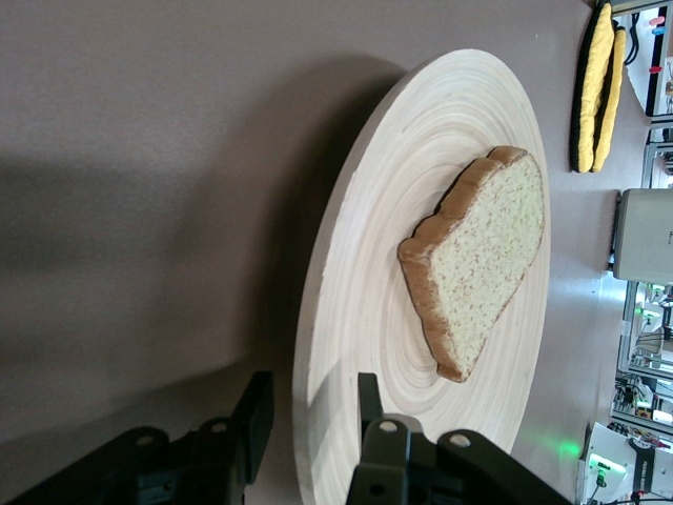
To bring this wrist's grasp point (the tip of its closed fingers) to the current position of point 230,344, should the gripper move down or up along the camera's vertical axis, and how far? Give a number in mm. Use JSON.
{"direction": "up", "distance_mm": 27}

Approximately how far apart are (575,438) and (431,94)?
1034 millimetres

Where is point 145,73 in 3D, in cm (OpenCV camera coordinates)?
(-6.1, -5.8, 12.7)

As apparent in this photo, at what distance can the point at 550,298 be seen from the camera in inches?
23.13

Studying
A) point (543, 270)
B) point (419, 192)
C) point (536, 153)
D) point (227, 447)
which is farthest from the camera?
point (543, 270)

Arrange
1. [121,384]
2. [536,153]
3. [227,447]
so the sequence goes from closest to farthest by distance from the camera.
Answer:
1. [227,447]
2. [121,384]
3. [536,153]

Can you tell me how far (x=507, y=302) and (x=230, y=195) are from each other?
9.03 inches

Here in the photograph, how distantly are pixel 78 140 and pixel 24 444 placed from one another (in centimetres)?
8.6

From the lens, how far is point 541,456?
0.66 meters

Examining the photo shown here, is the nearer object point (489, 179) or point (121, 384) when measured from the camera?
point (121, 384)

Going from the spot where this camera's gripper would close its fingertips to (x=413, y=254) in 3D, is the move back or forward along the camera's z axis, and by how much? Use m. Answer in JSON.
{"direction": "forward", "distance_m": 0.049}

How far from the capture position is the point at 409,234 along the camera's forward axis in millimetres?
227

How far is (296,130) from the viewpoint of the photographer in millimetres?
178

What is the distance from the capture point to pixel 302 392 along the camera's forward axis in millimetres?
133

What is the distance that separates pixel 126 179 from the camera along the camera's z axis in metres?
0.13

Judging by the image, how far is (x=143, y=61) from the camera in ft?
0.41

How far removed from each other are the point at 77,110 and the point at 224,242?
0.205ft

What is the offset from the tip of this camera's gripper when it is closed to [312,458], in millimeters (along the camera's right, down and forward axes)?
(1, 8, -23)

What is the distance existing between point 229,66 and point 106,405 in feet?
0.41

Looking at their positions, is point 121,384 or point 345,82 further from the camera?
point 345,82

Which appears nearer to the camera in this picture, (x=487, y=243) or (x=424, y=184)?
(x=424, y=184)

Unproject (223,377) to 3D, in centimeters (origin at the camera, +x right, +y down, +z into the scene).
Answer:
(-4.6, 4.8, 16.2)

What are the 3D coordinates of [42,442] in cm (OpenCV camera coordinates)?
(-8.5, 5.3, 11.6)

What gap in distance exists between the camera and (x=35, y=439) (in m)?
0.11

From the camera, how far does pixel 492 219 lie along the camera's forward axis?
0.852ft

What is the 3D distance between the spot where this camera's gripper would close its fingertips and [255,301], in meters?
0.05

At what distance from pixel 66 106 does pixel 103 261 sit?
4.5 cm
